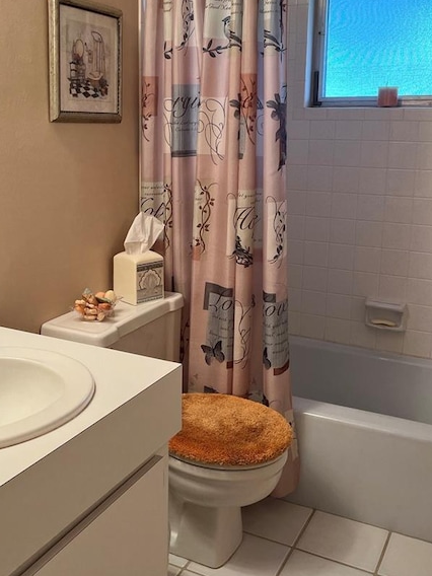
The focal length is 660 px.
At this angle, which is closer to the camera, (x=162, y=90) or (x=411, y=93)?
(x=162, y=90)

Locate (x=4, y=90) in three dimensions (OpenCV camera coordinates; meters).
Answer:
(-0.56, -0.52, 1.68)

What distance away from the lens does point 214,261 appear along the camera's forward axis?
2185 mm

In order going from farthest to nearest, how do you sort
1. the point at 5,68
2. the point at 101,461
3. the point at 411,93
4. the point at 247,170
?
the point at 411,93 > the point at 247,170 > the point at 5,68 > the point at 101,461

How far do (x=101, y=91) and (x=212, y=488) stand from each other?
4.09ft

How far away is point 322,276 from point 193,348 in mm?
956

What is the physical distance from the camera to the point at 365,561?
2151 millimetres

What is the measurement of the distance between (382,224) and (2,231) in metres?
1.70

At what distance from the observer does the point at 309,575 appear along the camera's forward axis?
81.8 inches

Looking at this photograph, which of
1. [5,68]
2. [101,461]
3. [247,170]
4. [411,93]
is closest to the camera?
[101,461]

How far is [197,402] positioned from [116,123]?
95cm

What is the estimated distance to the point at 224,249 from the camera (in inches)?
85.3

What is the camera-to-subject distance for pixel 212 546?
6.83 feet

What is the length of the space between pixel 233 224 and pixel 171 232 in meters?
0.28

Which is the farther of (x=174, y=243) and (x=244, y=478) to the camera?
(x=174, y=243)

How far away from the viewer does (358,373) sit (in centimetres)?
294

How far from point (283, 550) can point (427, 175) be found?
1.55m

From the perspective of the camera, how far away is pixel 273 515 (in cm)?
236

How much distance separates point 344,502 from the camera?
2.34 meters

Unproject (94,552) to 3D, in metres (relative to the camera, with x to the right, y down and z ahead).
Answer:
(-0.23, 0.51, 1.30)

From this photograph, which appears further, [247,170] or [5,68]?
[247,170]

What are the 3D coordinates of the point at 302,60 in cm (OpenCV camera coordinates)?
(38, -100, 285)

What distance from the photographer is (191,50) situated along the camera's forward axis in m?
2.13
